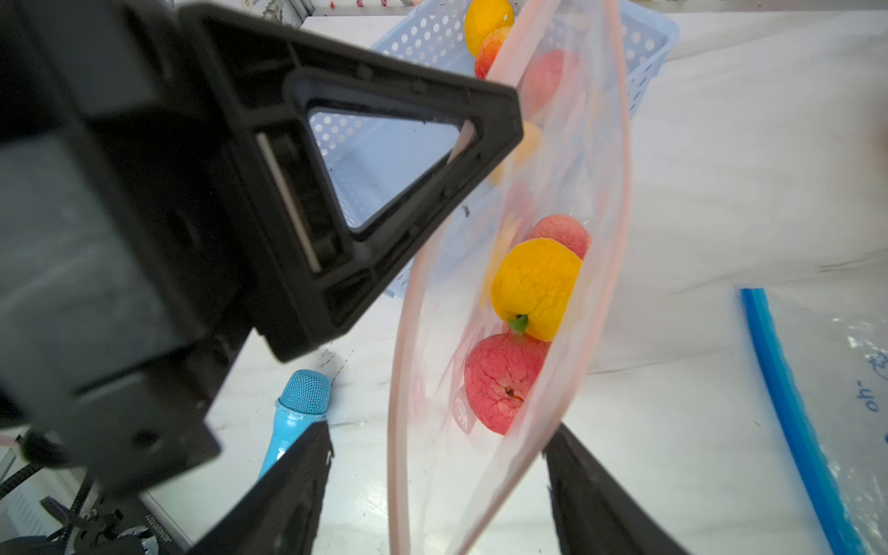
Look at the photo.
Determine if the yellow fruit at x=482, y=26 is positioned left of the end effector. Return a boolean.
False
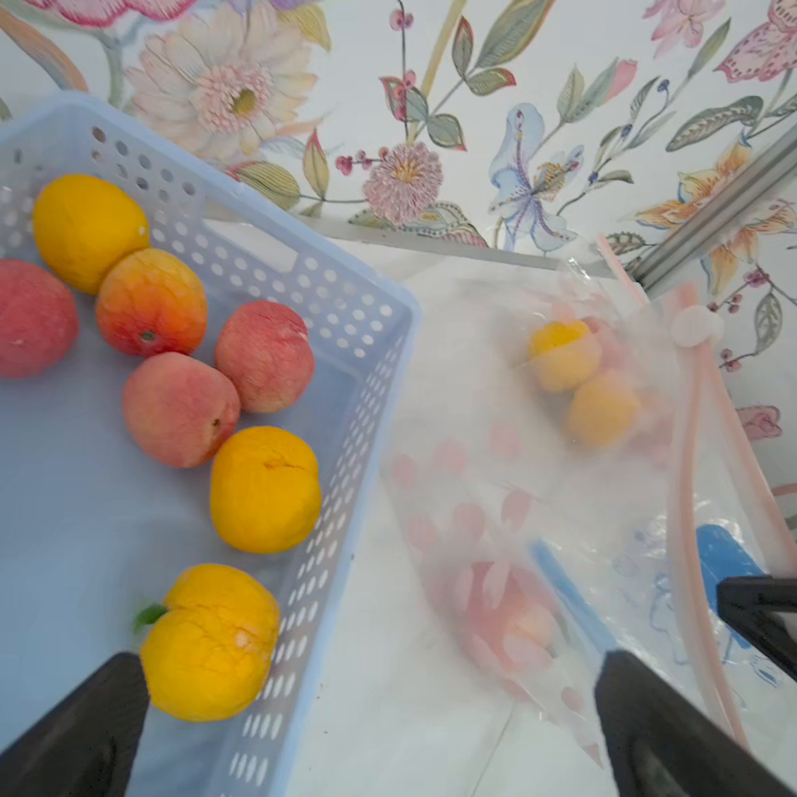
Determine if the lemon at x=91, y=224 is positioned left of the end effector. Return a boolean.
True
